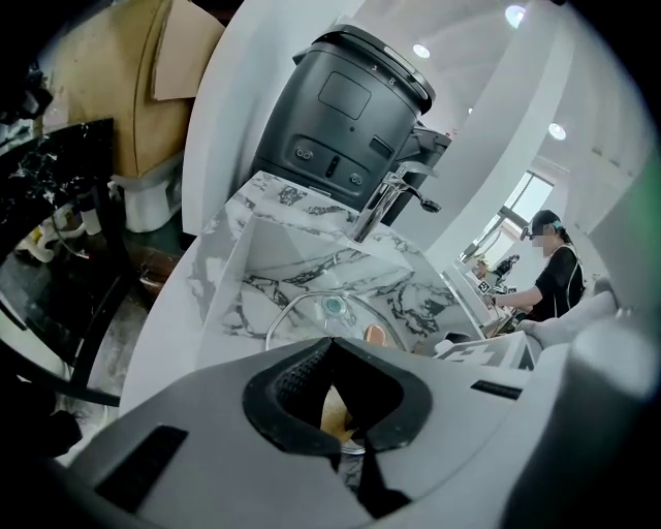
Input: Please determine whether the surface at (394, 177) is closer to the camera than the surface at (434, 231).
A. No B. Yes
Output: B.
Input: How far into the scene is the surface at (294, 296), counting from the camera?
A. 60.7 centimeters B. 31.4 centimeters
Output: B.
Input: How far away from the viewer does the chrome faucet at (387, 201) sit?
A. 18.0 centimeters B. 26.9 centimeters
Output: B.
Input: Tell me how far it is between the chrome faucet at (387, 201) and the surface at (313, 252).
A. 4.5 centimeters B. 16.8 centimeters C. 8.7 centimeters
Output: B.
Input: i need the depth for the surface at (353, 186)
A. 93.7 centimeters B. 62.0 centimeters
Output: B.
